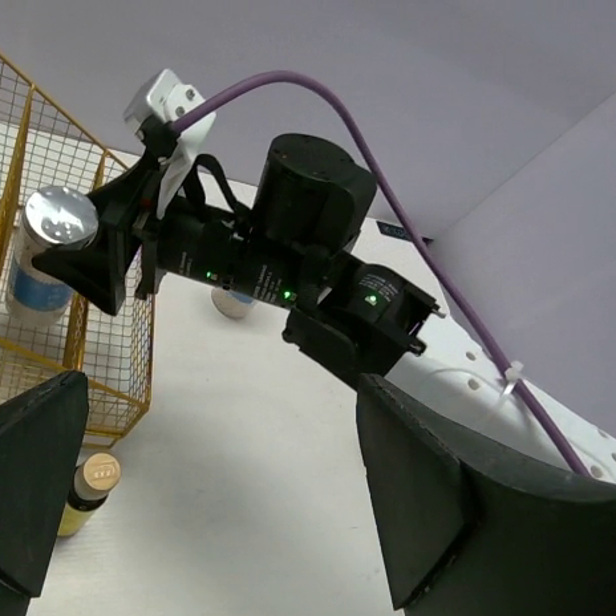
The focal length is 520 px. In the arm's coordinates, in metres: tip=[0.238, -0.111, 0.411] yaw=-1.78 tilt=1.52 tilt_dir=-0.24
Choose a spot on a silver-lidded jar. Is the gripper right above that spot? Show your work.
Silver-lidded jar: at (57, 215)
Going straight down, the gripper lands at: (5, 586)
Error right in the picture ≈ -0.049 m (measured parallel to the ground, though from here the point appears right of the landing spot)
Error up in the picture ≈ 0.240 m
Picture right, in the arm's axes = (cos(yaw), sin(yaw)) = (cos(-1.78), sin(-1.78)) = (-0.208, -0.978)
Picture up, in the arm's axes = (-sin(yaw), cos(yaw)) = (0.978, -0.208)
Move = error right × picture right + error up × picture up = -0.049 × (-0.208, -0.978) + 0.240 × (0.978, -0.208) = (0.245, -0.002) m
New position = tip + move = (0.238, -0.111) + (0.245, -0.002) = (0.483, -0.113) m
Length of the move = √(0.245² + (-0.002)²) = 0.245 m
Lined up (within 0.02 m)? 0.245 ≥ 0.02, so no
